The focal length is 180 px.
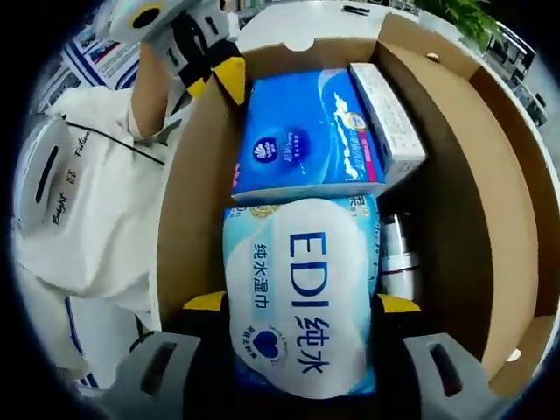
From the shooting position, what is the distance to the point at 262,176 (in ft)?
0.35

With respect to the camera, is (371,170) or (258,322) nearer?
(258,322)

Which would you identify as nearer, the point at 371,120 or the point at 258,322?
the point at 258,322

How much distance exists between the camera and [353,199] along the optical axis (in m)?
0.10

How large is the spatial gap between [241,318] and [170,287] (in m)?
0.04

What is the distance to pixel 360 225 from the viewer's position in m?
0.09

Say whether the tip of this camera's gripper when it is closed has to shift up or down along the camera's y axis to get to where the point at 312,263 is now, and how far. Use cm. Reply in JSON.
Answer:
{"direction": "up", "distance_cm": 3.2}

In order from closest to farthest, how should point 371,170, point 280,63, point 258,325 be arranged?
point 258,325, point 371,170, point 280,63

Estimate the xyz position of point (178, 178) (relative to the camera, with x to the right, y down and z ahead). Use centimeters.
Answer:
(-6.5, -1.9, 8.6)

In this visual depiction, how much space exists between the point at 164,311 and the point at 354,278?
0.305ft

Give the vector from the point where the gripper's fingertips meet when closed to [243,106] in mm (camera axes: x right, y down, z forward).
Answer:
(-65, -167, 35)

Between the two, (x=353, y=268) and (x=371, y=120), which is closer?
(x=353, y=268)

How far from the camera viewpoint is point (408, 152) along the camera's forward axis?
0.09 meters

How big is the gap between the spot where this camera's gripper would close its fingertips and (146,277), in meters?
0.24

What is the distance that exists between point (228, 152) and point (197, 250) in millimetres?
87

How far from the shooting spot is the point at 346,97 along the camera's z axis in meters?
0.12

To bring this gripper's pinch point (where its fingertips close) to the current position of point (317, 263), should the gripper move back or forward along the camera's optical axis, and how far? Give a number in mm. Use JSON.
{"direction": "back", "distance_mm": 44}

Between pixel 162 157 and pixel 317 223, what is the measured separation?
0.30 meters

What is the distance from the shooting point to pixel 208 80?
0.11m

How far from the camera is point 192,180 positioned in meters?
0.10

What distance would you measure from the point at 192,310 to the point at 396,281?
124 millimetres

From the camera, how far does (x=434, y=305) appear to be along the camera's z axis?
8.6 centimetres

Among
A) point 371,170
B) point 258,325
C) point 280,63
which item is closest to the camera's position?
point 258,325

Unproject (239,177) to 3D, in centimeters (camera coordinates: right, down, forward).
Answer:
(-3.6, -2.3, 11.2)

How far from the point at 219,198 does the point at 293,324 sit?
0.324ft

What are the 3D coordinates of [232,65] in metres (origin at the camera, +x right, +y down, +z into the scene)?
(-0.053, -0.123, 0.110)

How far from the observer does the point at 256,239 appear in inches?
3.71
